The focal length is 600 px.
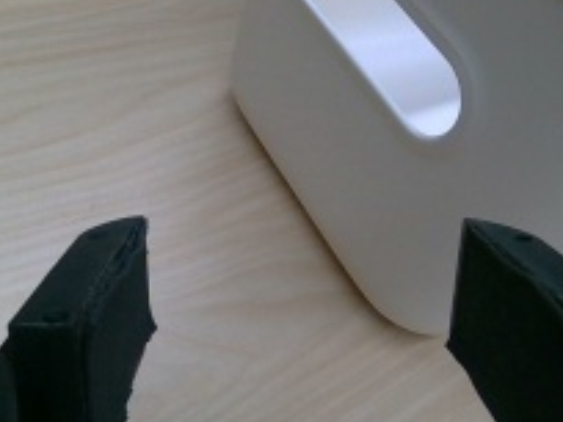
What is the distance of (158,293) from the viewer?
224 millimetres

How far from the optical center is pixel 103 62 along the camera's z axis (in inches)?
11.27

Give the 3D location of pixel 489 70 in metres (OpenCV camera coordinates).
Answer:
(0.053, -0.036, 0.156)

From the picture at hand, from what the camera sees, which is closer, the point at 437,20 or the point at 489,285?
the point at 489,285

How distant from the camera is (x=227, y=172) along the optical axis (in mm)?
268

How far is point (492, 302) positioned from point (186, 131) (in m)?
0.205

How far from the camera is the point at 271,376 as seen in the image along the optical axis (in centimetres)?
21.8

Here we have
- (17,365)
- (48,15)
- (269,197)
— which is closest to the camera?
(17,365)

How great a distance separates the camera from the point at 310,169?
0.241 metres

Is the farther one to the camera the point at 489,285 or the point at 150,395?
the point at 150,395

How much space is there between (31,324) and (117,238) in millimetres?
26

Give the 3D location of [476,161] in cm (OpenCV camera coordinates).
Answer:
(5.4, -1.4, 16.9)

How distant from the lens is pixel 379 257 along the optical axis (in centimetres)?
22.1

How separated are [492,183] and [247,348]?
0.350 ft

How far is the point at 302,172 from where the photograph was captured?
24.7 centimetres

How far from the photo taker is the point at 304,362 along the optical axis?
225 mm

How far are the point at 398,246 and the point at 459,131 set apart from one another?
5.3cm
